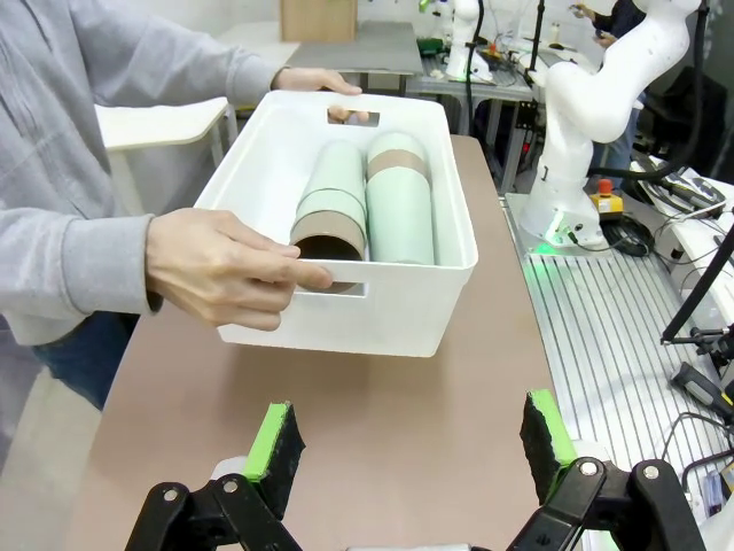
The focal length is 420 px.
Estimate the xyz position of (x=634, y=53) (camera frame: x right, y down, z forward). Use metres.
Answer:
(0.484, -0.417, 0.563)

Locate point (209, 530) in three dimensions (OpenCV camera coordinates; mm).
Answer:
(-41, 63, 89)

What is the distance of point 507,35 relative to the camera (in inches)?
92.85

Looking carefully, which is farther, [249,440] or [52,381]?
[52,381]

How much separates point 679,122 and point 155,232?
2.924 metres

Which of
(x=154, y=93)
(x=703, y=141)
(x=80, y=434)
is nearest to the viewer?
(x=154, y=93)

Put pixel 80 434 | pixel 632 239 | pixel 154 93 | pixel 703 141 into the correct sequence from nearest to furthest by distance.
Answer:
pixel 154 93, pixel 632 239, pixel 80 434, pixel 703 141

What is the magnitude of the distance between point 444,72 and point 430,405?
1810 mm

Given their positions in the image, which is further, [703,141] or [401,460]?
[703,141]

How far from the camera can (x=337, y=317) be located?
37.8 cm

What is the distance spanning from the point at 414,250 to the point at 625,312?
63.4 cm

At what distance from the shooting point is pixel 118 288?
280mm

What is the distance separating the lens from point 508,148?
6.749ft

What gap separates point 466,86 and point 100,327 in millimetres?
1636

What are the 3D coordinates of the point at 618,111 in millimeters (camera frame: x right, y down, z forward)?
(457, -313, 620)

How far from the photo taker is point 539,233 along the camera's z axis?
91.1cm

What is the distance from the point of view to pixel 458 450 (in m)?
0.451

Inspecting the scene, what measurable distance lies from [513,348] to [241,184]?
415mm

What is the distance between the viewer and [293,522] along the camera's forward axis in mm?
388

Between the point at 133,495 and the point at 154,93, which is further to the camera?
the point at 154,93

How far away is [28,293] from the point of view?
0.900ft

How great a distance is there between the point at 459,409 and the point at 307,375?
19.4cm

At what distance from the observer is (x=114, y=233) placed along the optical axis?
27.8cm
